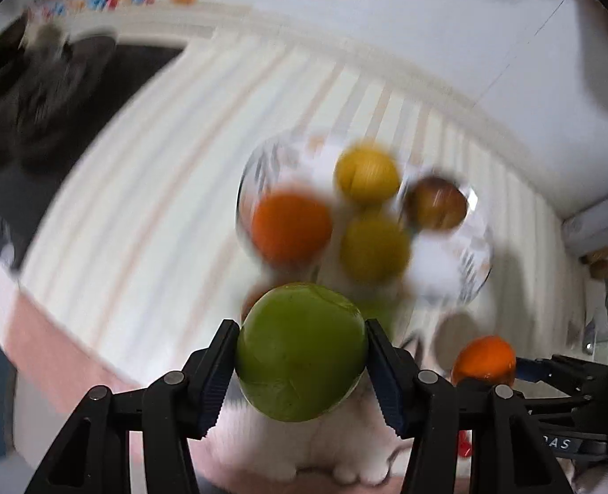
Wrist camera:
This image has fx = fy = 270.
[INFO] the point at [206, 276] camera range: 23.3 centimeters
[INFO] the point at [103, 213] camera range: 22.9 centimeters
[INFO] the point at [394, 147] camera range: 31.7 centimeters
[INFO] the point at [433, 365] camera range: 24.6 centimeters
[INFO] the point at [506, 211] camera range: 33.3 centimeters
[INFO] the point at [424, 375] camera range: 7.2 centimeters
